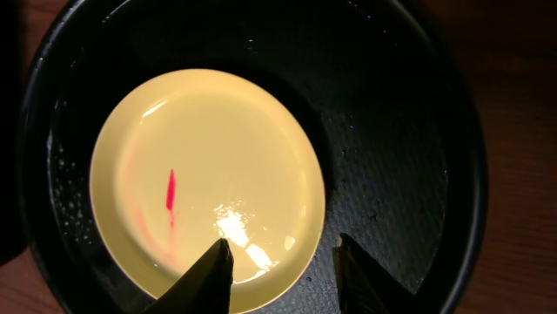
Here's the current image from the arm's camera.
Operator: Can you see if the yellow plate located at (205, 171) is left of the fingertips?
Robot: Yes
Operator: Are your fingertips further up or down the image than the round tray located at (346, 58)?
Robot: In the image, the fingertips appear further down.
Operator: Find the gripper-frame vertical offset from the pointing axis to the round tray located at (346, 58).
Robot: It's 2.0 inches up.
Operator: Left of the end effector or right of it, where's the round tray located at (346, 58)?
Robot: Right.
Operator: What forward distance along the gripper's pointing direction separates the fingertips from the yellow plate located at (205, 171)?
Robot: It's 4.8 inches.
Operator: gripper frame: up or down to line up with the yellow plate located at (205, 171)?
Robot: Move the gripper down.
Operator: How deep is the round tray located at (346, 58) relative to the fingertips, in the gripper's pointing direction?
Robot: Estimated 5.1 inches.
